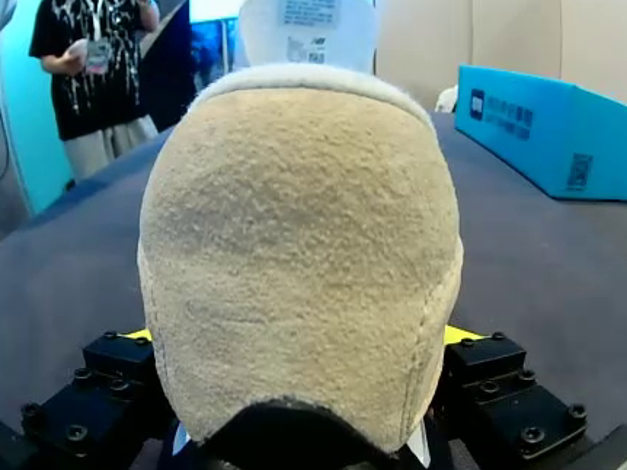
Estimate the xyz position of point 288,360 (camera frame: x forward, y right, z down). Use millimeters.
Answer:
(52, -4, 23)

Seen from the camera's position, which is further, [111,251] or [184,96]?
[184,96]

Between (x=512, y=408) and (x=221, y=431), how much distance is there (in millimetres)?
64

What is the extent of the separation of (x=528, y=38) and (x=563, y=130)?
77.98 inches

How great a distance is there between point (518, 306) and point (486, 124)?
15.96 inches

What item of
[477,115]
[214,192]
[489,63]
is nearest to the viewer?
[214,192]

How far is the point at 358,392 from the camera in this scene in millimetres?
53

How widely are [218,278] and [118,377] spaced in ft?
0.154

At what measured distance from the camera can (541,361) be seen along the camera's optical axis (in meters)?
0.123

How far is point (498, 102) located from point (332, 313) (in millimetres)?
504

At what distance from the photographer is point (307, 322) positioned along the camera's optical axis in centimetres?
5.2

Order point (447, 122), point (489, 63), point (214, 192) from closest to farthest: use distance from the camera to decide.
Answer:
1. point (214, 192)
2. point (447, 122)
3. point (489, 63)

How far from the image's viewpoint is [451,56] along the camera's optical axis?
5.119ft

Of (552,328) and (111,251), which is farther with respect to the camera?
(111,251)

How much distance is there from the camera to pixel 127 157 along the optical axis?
17.22 inches

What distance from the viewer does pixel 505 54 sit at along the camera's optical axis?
4.796 feet

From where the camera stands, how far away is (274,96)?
0.051 metres

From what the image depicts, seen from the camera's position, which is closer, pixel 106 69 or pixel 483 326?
pixel 483 326

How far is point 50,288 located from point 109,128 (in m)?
0.943

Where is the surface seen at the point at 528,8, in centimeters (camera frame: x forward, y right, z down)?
(122.8, 147.2, -146.1)

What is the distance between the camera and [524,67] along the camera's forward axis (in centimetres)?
147.7

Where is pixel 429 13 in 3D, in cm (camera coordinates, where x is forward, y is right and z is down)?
(143.0, 73.9, -134.5)

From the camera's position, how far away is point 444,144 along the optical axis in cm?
47.1
